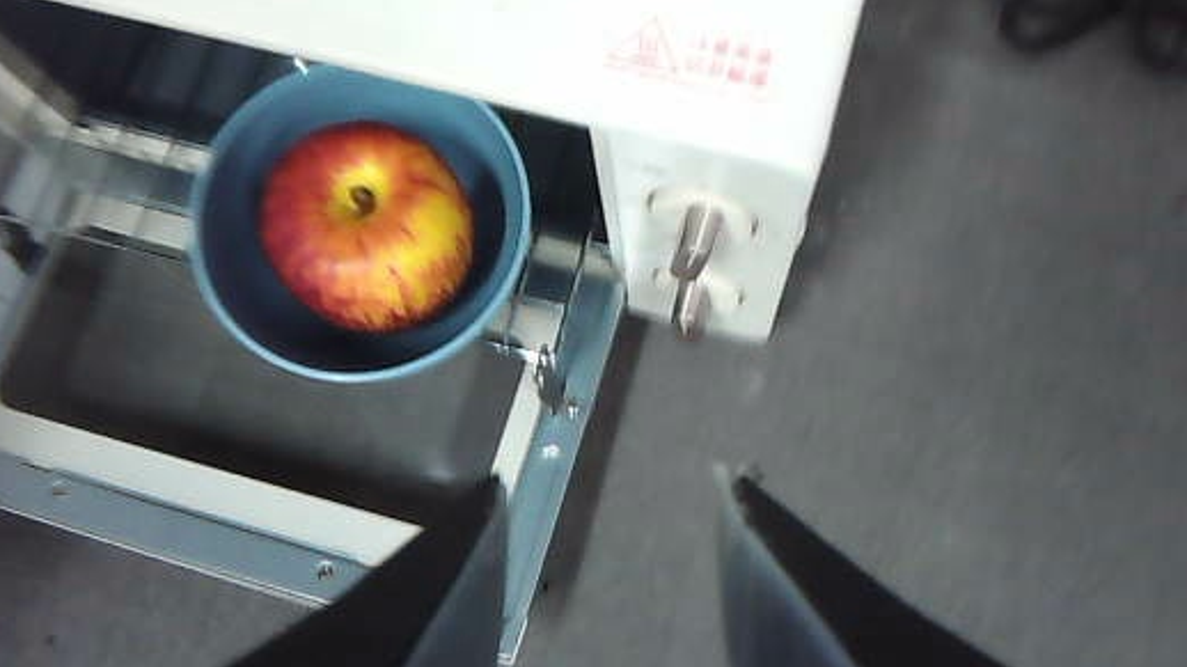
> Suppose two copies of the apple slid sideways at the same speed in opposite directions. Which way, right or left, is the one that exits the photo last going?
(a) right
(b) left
(a) right
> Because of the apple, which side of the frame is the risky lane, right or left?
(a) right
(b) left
(b) left
